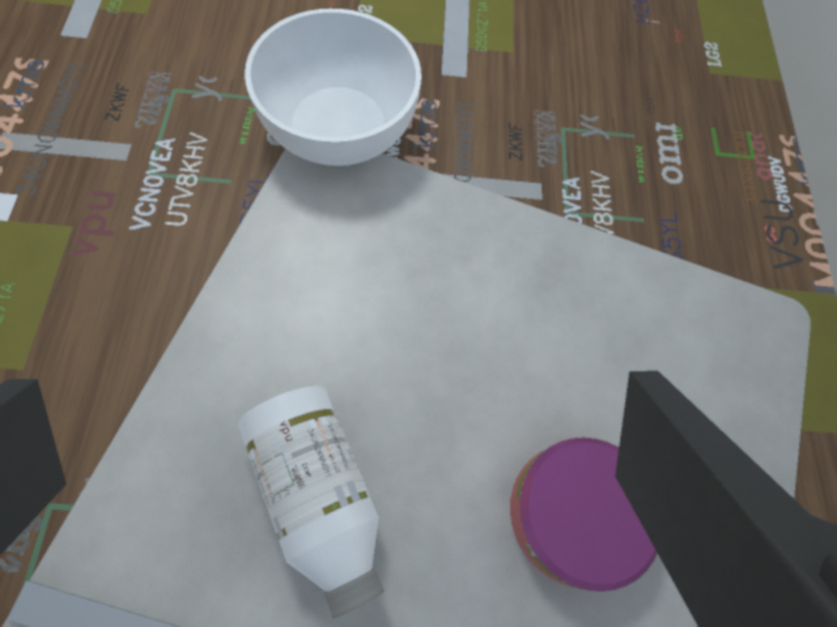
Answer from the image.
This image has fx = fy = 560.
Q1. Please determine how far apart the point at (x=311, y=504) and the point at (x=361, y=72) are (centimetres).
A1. 33.9cm

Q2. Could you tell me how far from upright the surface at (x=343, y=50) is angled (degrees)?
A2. 24 deg

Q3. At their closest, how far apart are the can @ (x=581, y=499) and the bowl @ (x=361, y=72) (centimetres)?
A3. 23.4cm

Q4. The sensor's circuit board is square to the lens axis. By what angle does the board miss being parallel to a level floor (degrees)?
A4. 23 deg

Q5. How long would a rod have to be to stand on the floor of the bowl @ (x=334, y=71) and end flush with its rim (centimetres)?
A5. 5.2cm

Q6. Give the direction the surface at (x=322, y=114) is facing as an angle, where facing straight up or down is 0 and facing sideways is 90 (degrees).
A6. 0 deg

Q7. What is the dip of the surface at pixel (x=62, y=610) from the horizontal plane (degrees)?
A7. 0 deg

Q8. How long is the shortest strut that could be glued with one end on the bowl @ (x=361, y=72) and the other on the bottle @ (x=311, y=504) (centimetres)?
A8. 16.4cm

